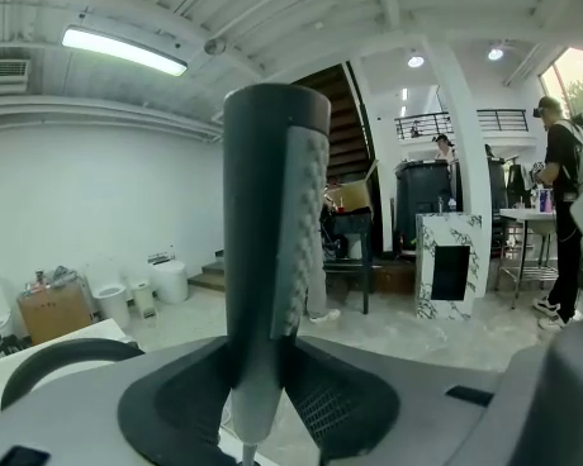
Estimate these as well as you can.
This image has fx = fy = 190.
How far is the surface at (435, 226) from me, looking through this camera?
about 1.95 m

Who's farther from the camera here, the surface at (198, 125) or the surface at (302, 70)?
the surface at (198, 125)

Checking: how far is the surface at (427, 310) from my camera right now?
about 2.06 m

i need the depth for the surface at (195, 86)
about 3.03 m

The surface at (166, 293) — depth?
about 2.96 m

